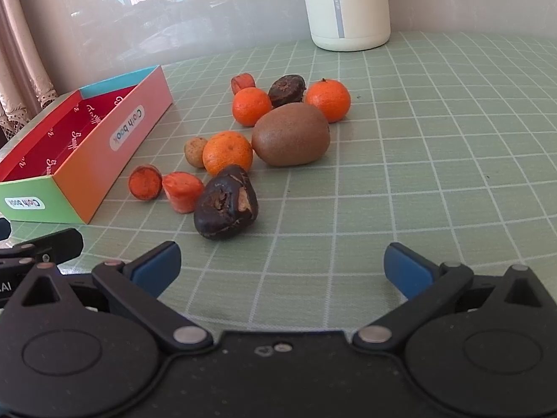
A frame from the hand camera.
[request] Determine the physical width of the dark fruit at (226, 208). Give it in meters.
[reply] It measures about 0.05 m.
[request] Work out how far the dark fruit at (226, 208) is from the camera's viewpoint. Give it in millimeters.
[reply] Estimated at 186 mm.
